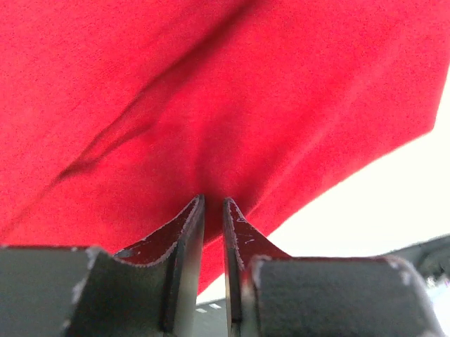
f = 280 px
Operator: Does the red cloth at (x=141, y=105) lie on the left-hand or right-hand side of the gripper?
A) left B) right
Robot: A) left
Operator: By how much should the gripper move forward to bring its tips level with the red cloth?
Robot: 2.3 cm
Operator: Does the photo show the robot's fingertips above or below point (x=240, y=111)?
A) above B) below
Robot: B) below
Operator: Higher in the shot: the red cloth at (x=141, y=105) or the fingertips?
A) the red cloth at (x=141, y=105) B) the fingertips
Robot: A) the red cloth at (x=141, y=105)
